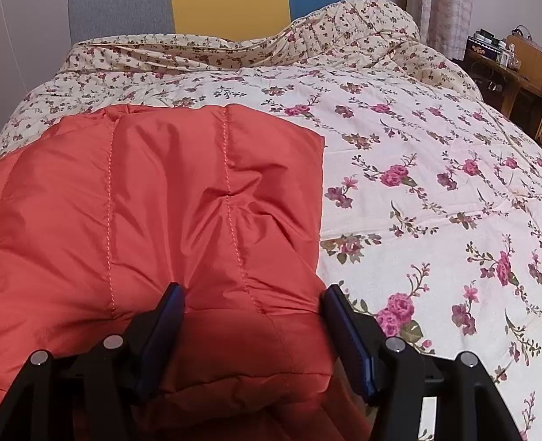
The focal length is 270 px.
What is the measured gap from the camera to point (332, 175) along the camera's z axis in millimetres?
191

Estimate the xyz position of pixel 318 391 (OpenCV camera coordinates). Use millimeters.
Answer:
(19, 63, 86)

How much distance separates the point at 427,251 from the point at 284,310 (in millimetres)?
98

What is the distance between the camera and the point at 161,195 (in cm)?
12.2

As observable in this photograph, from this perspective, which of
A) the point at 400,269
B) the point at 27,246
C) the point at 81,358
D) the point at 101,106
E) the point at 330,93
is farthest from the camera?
the point at 101,106

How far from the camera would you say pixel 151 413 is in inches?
2.85

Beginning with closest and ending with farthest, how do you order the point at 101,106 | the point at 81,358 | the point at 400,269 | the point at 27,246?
the point at 81,358, the point at 27,246, the point at 400,269, the point at 101,106

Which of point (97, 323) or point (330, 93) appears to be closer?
point (97, 323)

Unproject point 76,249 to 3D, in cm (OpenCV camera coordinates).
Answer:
(-8.6, 1.3, 9.8)

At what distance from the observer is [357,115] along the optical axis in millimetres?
252

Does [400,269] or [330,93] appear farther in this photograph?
[330,93]

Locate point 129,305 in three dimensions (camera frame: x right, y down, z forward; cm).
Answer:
(-6.0, 3.7, 10.1)

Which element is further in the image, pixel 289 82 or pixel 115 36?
pixel 115 36

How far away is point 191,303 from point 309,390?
6.0 cm

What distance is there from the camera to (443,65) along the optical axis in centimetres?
58.2

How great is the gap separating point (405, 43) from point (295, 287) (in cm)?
98.0

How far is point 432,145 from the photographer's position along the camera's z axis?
8.85 inches

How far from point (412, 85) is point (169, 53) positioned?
0.693 meters

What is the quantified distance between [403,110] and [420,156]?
0.096 m

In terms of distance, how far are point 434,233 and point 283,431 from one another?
5.66 inches

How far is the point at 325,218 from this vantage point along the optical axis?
16.5 centimetres

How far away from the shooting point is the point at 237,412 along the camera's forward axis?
7.8 cm

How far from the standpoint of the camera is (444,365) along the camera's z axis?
2.56 inches
